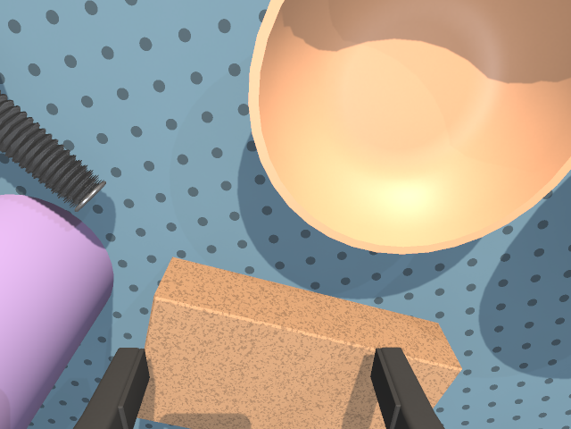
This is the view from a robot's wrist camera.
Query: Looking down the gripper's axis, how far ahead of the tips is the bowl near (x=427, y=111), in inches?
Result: 1.2 inches
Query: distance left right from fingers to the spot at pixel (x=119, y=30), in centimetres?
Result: Left 4.6 centimetres
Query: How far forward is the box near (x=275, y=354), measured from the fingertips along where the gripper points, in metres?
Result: 0.008 metres
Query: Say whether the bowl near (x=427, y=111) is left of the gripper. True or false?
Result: False
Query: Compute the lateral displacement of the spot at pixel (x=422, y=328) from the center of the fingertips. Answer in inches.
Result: Right 2.9 inches
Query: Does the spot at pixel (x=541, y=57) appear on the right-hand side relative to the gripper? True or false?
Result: True
